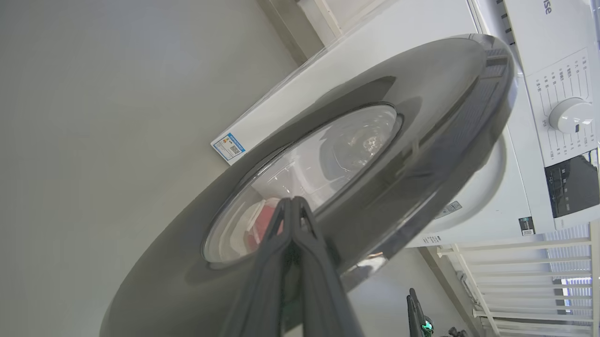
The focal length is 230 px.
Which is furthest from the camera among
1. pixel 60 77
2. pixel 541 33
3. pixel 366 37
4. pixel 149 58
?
pixel 149 58

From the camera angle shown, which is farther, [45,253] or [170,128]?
[170,128]

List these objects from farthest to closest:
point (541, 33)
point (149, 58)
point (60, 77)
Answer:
1. point (149, 58)
2. point (60, 77)
3. point (541, 33)

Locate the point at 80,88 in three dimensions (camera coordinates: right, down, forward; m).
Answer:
(-0.505, -0.172, 0.509)

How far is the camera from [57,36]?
0.494 metres

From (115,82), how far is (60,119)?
0.501 ft

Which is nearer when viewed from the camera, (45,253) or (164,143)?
(45,253)

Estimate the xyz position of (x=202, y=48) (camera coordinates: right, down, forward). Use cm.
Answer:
(-32.9, -38.7, 77.2)

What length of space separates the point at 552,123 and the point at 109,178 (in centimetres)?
82.9

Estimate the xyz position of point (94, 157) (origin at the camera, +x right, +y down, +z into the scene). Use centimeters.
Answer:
(-45.6, -1.0, 49.9)

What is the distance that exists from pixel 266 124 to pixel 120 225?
0.401m

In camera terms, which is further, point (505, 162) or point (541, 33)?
point (505, 162)

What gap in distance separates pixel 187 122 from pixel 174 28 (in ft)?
1.053

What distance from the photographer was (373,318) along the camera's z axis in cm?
107.7

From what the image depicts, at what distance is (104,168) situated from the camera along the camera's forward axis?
0.507 meters

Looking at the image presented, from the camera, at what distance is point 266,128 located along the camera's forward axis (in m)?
0.579

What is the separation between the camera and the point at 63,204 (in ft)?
1.446

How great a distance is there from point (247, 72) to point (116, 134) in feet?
1.686

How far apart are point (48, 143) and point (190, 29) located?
1.750 feet

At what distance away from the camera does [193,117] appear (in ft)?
2.276

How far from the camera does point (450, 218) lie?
1.838ft

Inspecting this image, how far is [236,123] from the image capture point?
2.014 ft

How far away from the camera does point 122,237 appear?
1.623 feet
